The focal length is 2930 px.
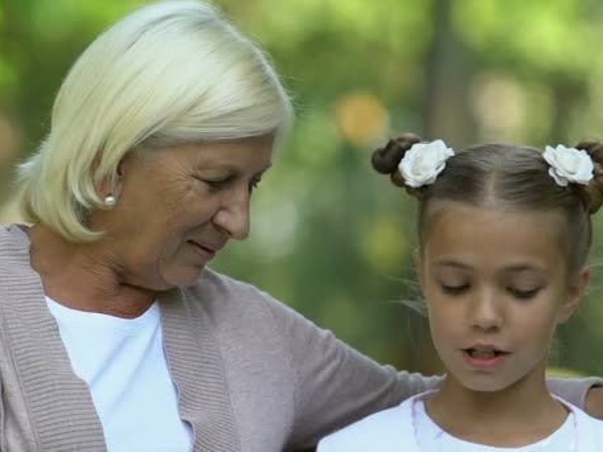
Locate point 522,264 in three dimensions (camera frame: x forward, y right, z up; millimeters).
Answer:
(4985, 377, -66)

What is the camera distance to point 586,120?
581 inches

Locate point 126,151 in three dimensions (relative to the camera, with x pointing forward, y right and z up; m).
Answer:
(5.28, -0.32, 0.13)

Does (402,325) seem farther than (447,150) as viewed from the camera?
Yes

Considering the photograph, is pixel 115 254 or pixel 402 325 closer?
pixel 115 254

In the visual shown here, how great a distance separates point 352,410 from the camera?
5961 millimetres

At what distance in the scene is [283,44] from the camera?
1513cm

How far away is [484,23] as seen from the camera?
46.1ft

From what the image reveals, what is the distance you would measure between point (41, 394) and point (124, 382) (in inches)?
12.6

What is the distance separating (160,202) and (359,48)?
988 centimetres

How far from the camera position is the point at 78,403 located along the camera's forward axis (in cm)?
510

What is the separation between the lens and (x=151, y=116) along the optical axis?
5226mm

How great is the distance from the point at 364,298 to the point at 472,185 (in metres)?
9.49

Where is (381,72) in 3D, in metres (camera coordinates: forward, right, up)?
(15.13, 0.41, 0.80)

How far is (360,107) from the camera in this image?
15.0 metres

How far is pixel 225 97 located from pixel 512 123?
1004 centimetres

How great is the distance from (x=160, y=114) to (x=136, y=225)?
0.81ft

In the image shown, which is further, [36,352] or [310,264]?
[310,264]

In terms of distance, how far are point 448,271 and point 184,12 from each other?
82 cm

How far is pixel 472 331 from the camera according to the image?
16.4 feet

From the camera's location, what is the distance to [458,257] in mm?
5040
